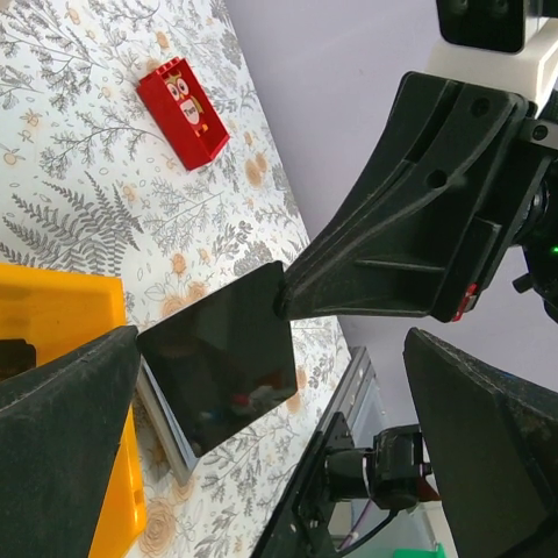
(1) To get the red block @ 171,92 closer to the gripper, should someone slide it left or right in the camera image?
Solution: Right.
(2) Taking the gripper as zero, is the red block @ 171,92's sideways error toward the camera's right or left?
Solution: Left.
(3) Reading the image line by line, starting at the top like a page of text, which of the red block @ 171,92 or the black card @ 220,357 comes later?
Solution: The black card.
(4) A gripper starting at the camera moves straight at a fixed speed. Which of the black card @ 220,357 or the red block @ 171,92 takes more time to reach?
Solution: The red block.
